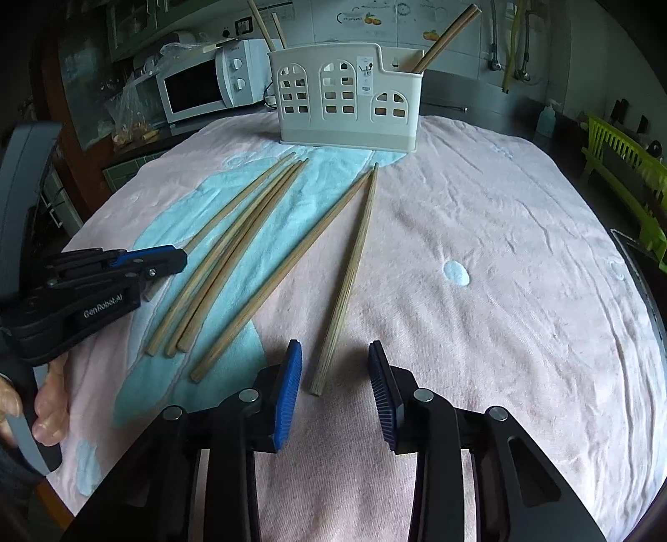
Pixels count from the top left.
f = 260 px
Compared with the spot at x=186, y=423, is the spot at x=541, y=247 closer to the camera? No.
What's the distance from my viewpoint to the cream utensil holder located at x=346, y=104? Reply in plain English. That's 25.8 cm.
Camera distance of the spot at x=419, y=351? Reply in plain English. Estimated at 12.6 cm.
Pick the farther one: the spot at x=126, y=164 or the spot at x=413, y=260. Reply in plain English. That's the spot at x=126, y=164.
Compare the depth of the spot at x=305, y=170 and the spot at x=332, y=351. Which is farther? Reply in plain English. It's the spot at x=305, y=170.
